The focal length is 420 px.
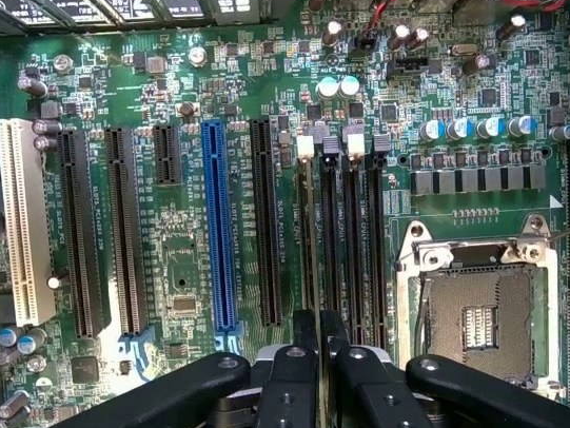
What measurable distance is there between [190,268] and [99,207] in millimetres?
49

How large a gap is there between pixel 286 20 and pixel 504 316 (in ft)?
0.550

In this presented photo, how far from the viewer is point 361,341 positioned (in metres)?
0.188

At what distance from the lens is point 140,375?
0.572ft

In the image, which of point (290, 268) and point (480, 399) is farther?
point (290, 268)

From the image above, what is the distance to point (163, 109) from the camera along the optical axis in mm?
182

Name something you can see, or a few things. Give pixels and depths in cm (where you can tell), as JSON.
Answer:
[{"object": "green motherboard", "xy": [181, 256], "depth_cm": 18.7}, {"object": "ram", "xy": [319, 333]}]

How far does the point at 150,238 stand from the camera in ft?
0.611

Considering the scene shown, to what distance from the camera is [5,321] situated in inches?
7.11

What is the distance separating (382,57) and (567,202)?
0.357ft

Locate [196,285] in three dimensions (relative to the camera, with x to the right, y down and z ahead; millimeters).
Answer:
(-40, 32, 188)

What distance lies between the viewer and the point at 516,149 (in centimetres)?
18.8

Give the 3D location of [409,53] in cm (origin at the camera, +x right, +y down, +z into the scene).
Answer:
(5.5, -7.1, 18.2)

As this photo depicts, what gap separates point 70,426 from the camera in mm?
78

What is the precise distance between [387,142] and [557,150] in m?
0.087

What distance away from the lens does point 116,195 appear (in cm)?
17.7
